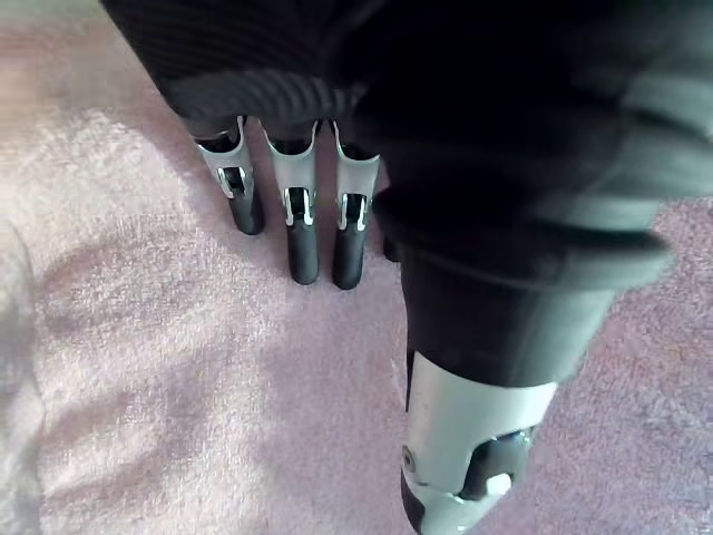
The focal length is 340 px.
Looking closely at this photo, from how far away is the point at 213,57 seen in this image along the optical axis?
0.209 feet

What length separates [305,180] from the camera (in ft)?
0.406

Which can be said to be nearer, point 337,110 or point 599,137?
point 599,137

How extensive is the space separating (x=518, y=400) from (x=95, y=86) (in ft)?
0.645

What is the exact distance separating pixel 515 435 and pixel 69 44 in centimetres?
21.7

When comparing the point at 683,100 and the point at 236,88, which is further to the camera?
the point at 236,88

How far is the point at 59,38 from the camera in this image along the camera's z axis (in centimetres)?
14.0

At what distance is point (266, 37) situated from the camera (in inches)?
2.37

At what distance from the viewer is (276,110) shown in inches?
3.03

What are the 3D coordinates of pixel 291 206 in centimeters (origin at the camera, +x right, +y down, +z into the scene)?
(-2.9, -2.7, 13.1)

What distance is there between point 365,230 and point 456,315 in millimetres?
93

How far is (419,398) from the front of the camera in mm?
79

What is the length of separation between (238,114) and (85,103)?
11.6 centimetres

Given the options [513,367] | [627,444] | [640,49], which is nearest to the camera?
[640,49]

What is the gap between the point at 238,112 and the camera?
0.261 feet

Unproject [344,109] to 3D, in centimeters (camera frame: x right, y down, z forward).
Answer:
(-0.5, -3.4, 6.9)

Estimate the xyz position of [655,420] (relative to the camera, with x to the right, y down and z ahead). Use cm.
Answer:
(12.5, 6.2, 14.7)

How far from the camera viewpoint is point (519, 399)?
66mm

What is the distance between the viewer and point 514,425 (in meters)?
0.070

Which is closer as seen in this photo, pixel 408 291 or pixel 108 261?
pixel 408 291

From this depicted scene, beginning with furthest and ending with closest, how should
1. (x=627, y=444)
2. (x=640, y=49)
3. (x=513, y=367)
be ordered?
(x=627, y=444) → (x=513, y=367) → (x=640, y=49)

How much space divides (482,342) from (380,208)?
0.032 m

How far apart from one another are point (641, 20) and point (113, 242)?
18.7 centimetres
